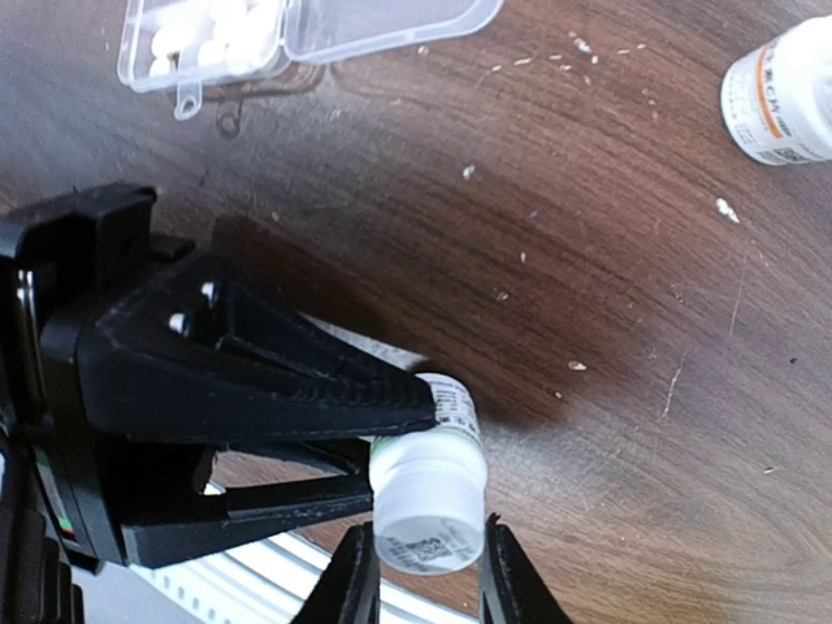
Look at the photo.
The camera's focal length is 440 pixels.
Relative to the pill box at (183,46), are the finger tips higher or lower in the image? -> Lower.
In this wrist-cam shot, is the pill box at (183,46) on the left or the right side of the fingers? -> Left.
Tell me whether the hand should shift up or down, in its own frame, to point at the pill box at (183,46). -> Up.
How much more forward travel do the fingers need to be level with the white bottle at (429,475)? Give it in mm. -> ~6 mm.
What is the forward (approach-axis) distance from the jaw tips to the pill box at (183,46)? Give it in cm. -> ~8.4 cm.
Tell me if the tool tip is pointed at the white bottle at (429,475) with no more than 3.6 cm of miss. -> Yes.
